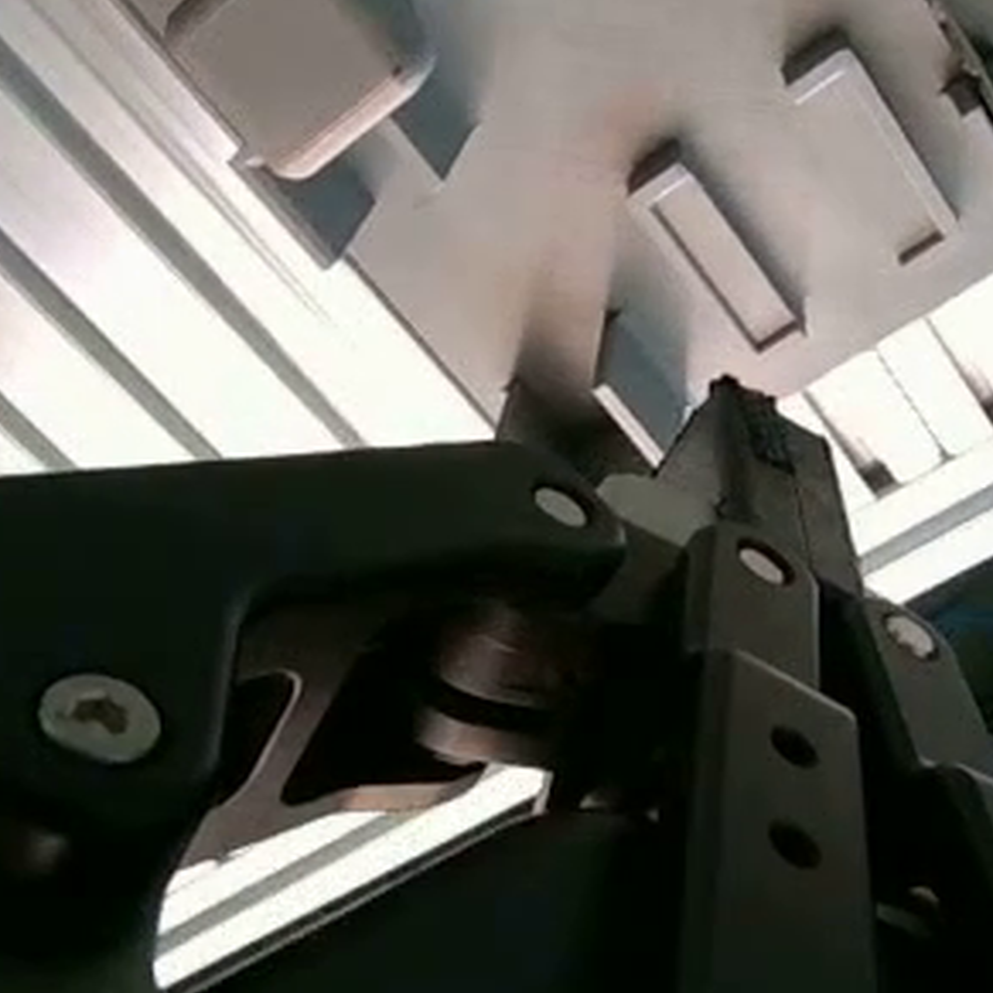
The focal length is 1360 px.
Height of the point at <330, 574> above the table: 26 centimetres
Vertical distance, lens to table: 34 centimetres
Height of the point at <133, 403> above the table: 0 centimetres
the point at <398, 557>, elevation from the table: 26 centimetres
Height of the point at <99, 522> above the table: 27 centimetres
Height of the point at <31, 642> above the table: 28 centimetres
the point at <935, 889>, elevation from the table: 27 centimetres
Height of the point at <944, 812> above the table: 27 centimetres
